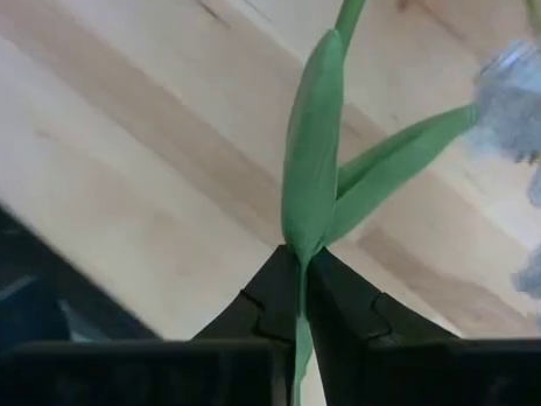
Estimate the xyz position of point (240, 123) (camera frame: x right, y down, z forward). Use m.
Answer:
(-0.013, -0.035, 0.165)

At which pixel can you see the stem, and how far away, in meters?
(346, 11), 0.149 meters

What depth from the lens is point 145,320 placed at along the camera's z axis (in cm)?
19.1

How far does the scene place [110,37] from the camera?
0.166 m

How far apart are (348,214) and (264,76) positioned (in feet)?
0.245

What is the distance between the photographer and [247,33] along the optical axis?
157 mm

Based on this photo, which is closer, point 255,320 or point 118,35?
point 255,320

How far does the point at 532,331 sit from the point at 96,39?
23.1cm

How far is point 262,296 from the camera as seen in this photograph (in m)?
0.073

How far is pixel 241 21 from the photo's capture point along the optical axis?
15.6 cm

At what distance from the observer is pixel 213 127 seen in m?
0.167

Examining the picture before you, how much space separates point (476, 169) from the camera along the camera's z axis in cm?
15.4

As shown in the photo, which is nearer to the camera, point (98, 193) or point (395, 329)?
point (395, 329)

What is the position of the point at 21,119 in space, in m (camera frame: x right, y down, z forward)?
(-0.118, -0.040, 0.179)

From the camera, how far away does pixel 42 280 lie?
187 mm

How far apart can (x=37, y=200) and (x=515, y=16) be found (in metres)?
0.223

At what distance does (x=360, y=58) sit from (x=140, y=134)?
0.101 metres
